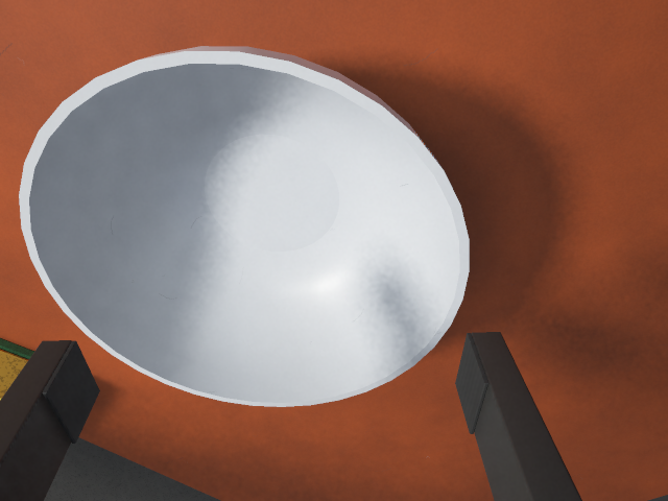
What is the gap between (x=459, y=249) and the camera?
0.15 meters

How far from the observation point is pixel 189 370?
204mm

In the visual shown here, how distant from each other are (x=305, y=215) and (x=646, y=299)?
174mm

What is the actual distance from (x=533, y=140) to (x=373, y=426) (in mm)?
212

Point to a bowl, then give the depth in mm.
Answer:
[244,227], 212 mm

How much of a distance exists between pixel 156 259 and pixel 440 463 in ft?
0.83

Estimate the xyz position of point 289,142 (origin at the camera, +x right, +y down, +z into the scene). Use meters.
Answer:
(-0.018, -0.043, 0.185)

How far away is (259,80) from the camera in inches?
6.15

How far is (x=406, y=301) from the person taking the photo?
0.631ft

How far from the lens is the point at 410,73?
0.559ft

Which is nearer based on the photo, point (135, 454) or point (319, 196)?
point (319, 196)

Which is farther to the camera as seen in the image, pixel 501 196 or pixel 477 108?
pixel 501 196

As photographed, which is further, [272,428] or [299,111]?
[272,428]

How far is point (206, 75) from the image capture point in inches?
5.93

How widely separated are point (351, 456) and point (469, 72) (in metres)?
0.27

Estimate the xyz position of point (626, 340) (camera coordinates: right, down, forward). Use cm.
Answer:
(15.7, 4.8, 24.9)

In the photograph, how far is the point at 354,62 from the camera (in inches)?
6.66

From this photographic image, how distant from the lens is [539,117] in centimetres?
17.8
